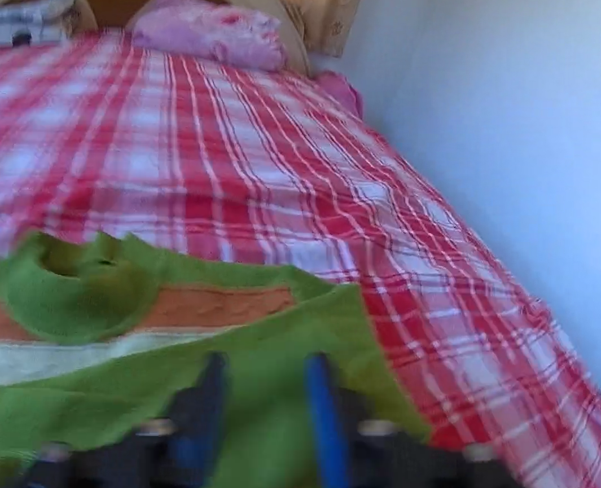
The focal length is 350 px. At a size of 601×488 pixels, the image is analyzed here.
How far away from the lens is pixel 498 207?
4.497 feet

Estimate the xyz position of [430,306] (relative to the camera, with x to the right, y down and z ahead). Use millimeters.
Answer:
(152, 70, 376)

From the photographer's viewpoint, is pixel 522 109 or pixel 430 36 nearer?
pixel 522 109

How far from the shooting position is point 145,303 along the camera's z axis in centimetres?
23.2

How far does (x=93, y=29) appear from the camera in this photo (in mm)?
1107

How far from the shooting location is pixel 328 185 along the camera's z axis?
504 mm

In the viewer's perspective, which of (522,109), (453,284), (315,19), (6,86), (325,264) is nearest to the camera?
(325,264)

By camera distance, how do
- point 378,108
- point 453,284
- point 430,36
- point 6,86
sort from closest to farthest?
point 453,284 < point 6,86 < point 430,36 < point 378,108

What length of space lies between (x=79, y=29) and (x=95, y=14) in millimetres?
98

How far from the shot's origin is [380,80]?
6.176 feet

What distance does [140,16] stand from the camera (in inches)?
45.25

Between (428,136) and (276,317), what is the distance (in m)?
1.804

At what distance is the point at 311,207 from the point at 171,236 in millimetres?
193

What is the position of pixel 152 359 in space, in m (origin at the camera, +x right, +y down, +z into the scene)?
(-0.092, 0.071, 0.191)

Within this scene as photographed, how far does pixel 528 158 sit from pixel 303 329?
1.445 m

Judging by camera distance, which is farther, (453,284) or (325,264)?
(453,284)

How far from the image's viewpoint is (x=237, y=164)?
1.547ft

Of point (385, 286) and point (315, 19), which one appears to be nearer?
point (385, 286)

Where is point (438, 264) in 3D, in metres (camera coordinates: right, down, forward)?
(0.195, 0.026, 0.458)

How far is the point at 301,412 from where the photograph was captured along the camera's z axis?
0.198 meters

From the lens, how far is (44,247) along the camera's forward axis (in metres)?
0.218

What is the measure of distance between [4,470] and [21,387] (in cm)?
6.0

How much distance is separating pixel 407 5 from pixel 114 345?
217.0 cm
